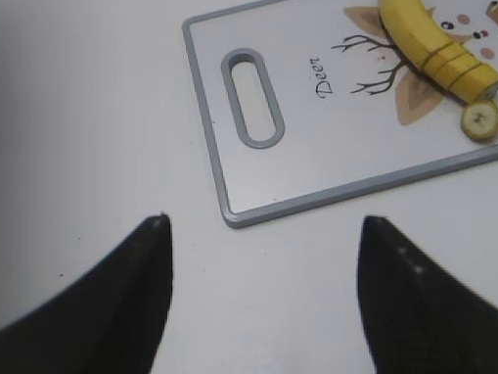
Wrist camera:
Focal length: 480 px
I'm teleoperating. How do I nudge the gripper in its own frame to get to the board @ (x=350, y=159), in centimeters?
right 7.2 centimeters, down 8.7 centimeters, forward 23.7 centimeters
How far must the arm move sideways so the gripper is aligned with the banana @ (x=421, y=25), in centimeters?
right 13.4 centimeters
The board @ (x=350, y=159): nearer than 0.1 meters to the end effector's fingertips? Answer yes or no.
no
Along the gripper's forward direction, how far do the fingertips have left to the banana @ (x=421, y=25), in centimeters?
29.9 centimeters
